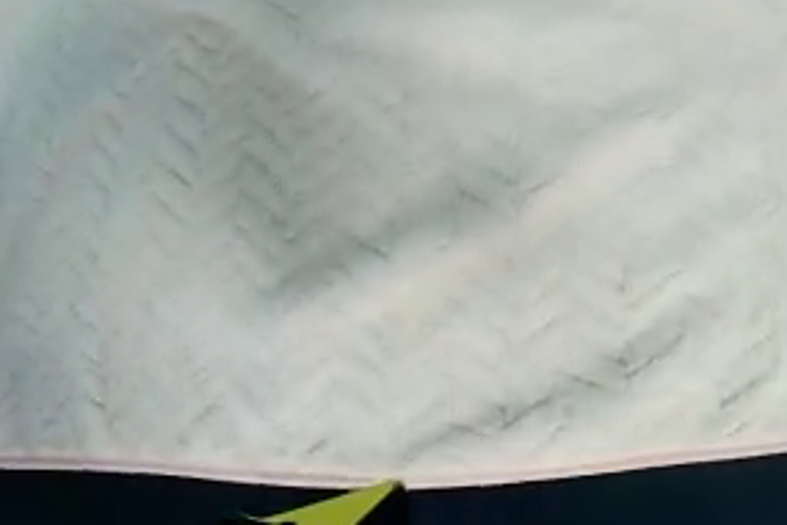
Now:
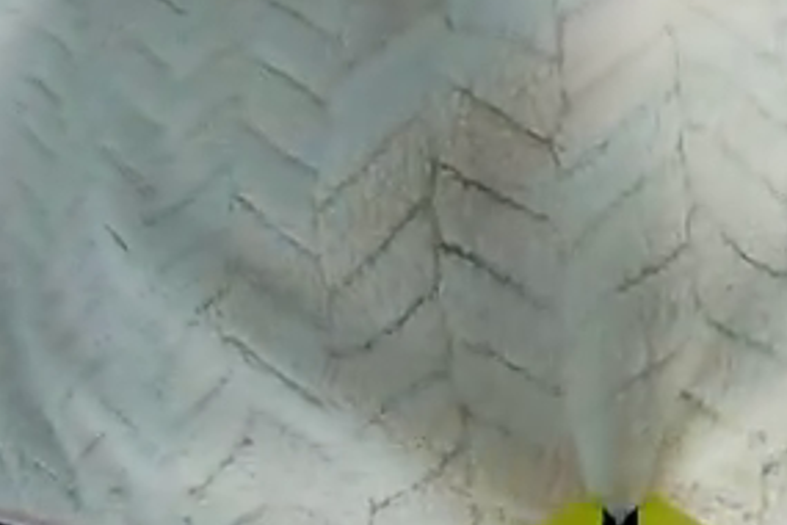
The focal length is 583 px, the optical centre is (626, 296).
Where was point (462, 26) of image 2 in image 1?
[468, 197]
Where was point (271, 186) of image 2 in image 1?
[364, 272]
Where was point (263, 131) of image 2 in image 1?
[356, 240]
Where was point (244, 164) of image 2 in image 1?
[345, 257]
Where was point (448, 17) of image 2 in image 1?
[461, 191]
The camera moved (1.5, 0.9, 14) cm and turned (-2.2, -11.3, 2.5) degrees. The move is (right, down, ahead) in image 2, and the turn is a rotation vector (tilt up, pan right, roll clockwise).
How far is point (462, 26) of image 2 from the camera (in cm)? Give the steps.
Match in image 1: (468, 197)
Lens distortion: too large to triangulate
Depth ≈ 11.8 cm
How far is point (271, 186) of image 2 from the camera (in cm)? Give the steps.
Match in image 1: (364, 272)
Lens distortion: too large to triangulate
Depth ≈ 11.5 cm
